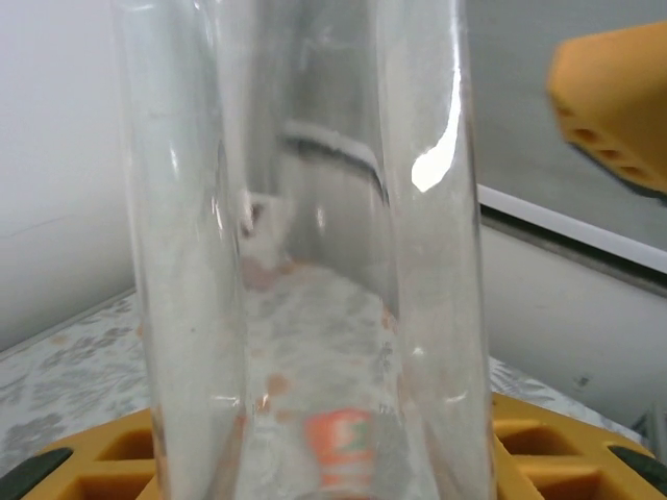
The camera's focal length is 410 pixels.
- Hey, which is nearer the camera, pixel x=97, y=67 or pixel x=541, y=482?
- pixel x=541, y=482
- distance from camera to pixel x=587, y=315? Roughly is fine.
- about 644 mm
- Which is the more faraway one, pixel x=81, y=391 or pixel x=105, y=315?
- pixel x=105, y=315
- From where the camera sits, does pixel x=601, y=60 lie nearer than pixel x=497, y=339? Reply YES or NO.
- YES
